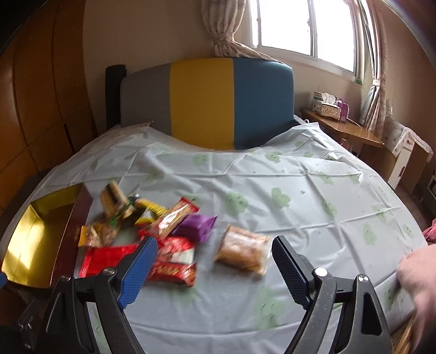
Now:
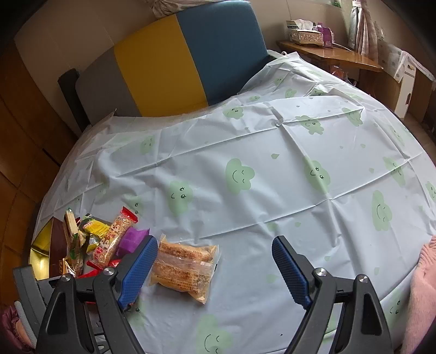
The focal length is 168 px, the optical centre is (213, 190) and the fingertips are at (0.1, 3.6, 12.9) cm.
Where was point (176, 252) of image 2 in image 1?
[244, 234]
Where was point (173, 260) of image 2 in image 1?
[242, 239]
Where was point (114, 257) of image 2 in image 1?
[172, 234]
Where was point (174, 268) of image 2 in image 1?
[243, 245]
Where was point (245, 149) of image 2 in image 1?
[283, 183]
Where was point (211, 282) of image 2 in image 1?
[268, 260]
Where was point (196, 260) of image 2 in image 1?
[259, 241]
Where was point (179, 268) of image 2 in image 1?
[248, 245]
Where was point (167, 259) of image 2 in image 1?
[236, 238]
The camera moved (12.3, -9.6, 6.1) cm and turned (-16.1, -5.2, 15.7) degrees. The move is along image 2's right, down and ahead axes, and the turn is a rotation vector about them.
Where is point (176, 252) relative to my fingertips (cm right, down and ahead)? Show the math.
In image 1: (244, 234)
Lens distortion: small
Without the rotation = (244, 234) rotated by (16.1, 5.2, -15.7) degrees = (263, 175)
Shift in x = 263 - 176 = 87 px
Pixels from centre = 263 - 213 = 50 px
Depth = (focal length * move right - pixels from centre * move ahead) / shift = (168 * 12.3 - 50 * 6.1) / 87 = (2066.4 - 305) / 87 = 1761.4 / 87 = 20.2 cm
Right of the camera ~ -4.8 cm
Down from the camera ~ 8.1 cm
From the fingertips = (right, down, depth) - fingertips = (-4.8, 8.1, 20.2) - (0.1, 3.6, 12.9) = (-4.9, 4.5, 7.3) cm
Between the fingers? no
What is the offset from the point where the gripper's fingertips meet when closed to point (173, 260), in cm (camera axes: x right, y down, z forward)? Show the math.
In image 1: (242, 239)
Lens distortion: too large to triangulate
Depth ~ 18.6 cm
Right of the camera ~ -4.8 cm
Down from the camera ~ 8.5 cm
From the fingertips = (right, down, depth) - fingertips = (-4.8, 8.5, 18.6) - (0.1, 3.6, 12.9) = (-4.9, 4.9, 5.7) cm
Between the fingers? no
